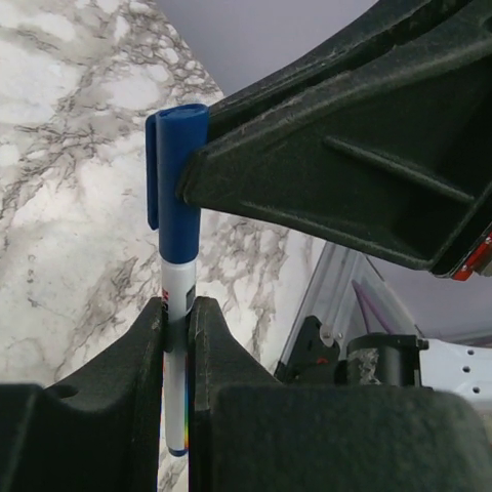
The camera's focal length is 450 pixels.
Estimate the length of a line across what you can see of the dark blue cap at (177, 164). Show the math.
Physical size ≈ 3.9 cm
Opposite edges: (177, 107), (177, 263)
Apparent size = 263 - 107 = 156 px
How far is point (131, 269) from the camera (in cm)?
41.4
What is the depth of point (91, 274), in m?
0.39
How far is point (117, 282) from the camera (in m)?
0.40
